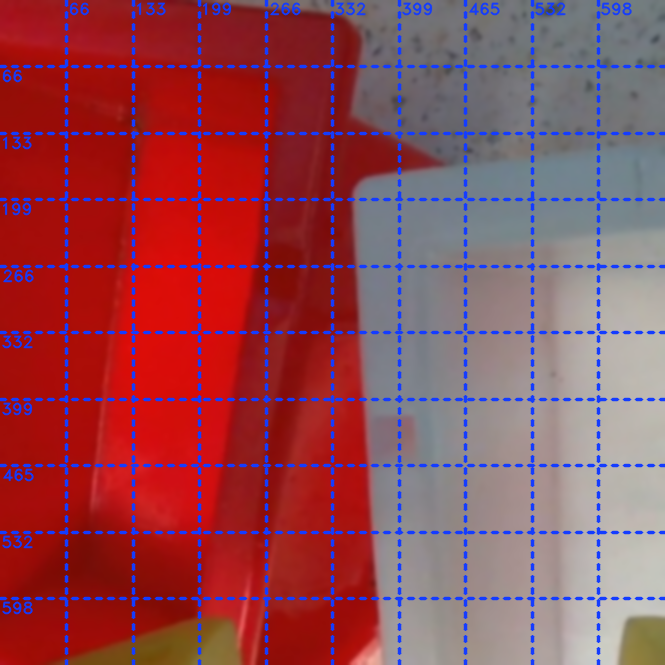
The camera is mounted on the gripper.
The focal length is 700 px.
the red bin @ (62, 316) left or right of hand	left
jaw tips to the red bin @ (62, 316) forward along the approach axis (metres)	0.11
